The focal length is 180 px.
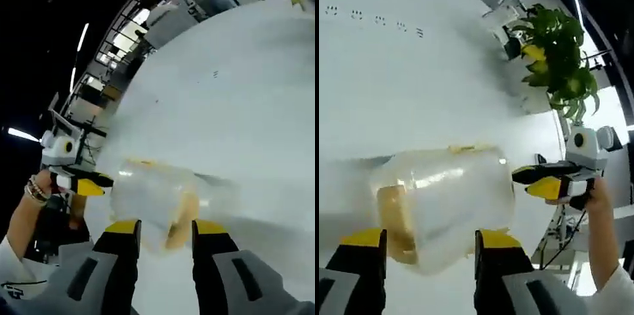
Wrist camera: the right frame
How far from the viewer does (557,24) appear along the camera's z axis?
0.361m

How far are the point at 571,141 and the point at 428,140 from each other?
24.0 cm

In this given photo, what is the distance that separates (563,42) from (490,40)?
0.314m

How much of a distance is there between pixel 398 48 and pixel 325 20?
0.128 metres

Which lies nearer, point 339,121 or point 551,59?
point 339,121

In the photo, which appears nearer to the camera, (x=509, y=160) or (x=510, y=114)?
(x=509, y=160)

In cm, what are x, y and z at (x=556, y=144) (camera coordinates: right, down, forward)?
(56.8, -7.9, 117.5)

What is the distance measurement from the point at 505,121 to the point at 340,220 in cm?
43.2

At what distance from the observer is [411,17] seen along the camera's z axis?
10.40 inches

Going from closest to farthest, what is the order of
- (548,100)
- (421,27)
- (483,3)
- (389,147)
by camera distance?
(389,147), (421,27), (548,100), (483,3)

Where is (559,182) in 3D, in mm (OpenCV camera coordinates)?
(109, 32, 216)

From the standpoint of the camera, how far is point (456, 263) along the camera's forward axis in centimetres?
25.1

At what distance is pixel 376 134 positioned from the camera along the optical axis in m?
0.181

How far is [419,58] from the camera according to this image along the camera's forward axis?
0.260m

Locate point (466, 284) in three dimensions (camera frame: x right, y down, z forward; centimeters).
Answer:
(-0.2, 22.0, 26.1)

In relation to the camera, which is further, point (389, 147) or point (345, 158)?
point (389, 147)

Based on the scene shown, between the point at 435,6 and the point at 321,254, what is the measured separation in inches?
21.75

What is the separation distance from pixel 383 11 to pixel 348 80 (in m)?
0.176

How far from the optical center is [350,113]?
15.7cm

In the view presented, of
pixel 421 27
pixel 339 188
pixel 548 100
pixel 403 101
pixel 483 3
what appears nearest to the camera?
pixel 339 188

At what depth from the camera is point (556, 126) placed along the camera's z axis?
1343mm

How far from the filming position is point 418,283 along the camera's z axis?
18.8 cm

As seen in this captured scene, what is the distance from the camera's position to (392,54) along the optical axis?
21.5 centimetres
